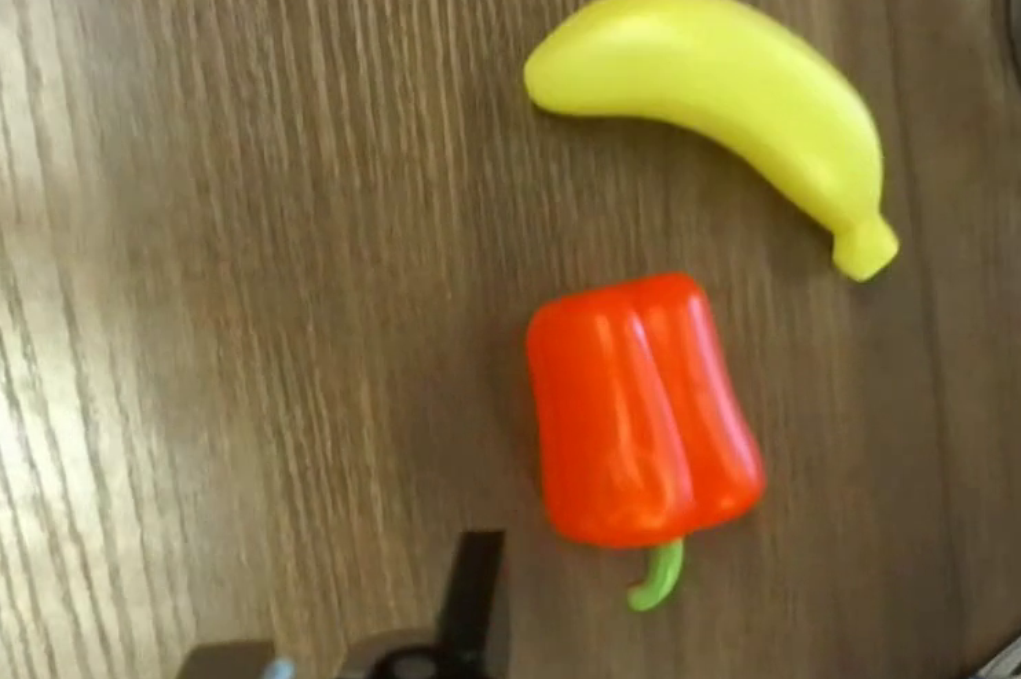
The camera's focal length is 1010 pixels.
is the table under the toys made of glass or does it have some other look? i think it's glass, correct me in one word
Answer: wood
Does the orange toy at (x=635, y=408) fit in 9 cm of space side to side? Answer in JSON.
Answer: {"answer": true}
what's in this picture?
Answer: a toy banana and a toy bell pepper are lying on a brown wood-grain surface, with part of a dark gripper showing at the bottom.
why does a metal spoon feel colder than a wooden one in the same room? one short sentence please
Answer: metal conducts heat away from your hand faster than wood does.
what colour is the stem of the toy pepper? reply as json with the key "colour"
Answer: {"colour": "green"}
